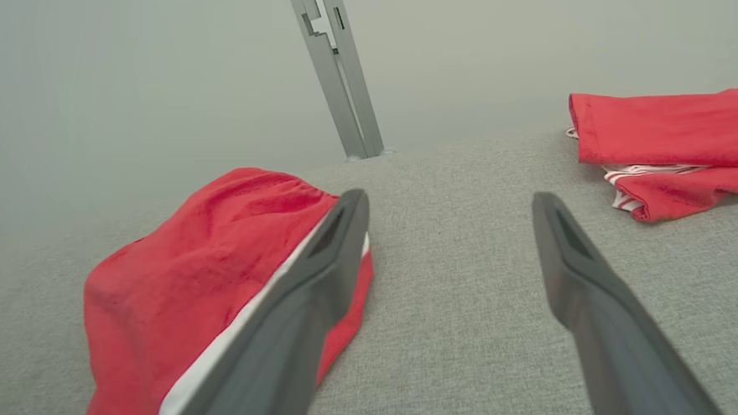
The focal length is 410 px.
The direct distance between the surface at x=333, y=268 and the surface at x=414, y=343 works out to 6.7 in.
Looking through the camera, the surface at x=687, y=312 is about 7.9 in away.
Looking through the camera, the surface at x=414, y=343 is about 9.4 in away.
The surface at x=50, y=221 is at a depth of 38.2 in.
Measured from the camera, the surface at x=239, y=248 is 10.2 in away.
